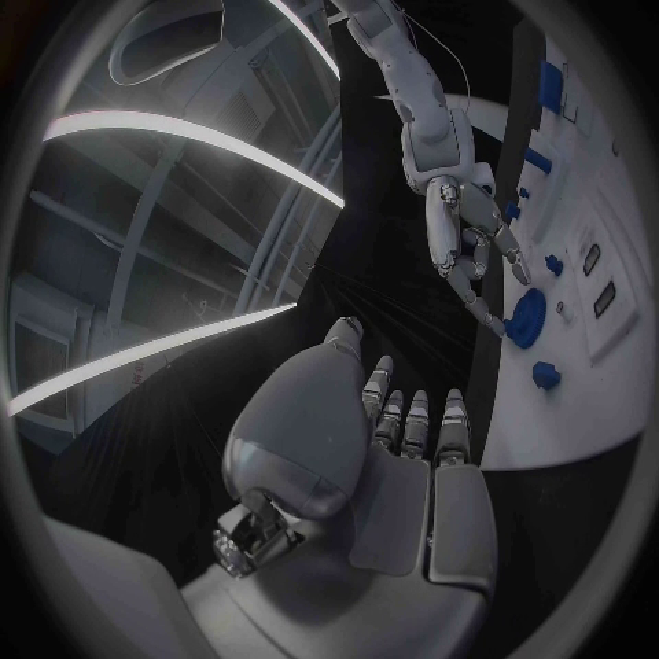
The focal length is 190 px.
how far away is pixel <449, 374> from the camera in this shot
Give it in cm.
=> 92.4 cm.
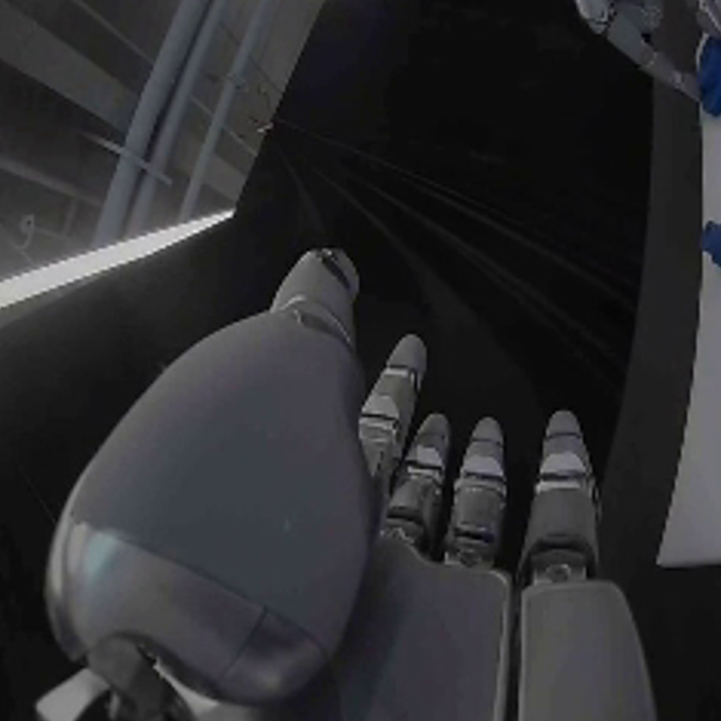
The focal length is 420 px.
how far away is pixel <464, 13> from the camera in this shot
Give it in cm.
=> 133.4 cm.
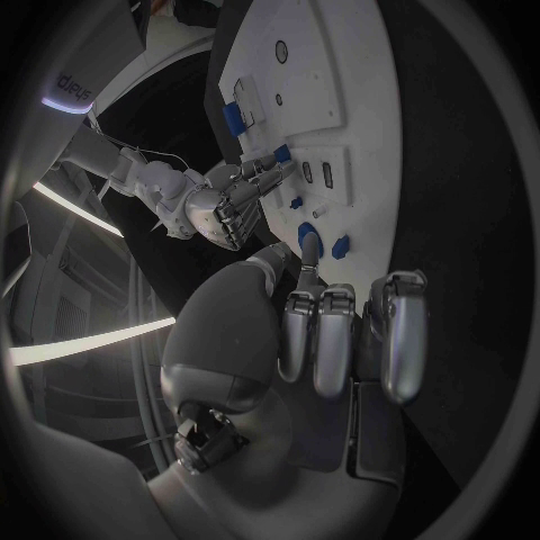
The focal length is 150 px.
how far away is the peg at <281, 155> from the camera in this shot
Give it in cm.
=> 18.4 cm.
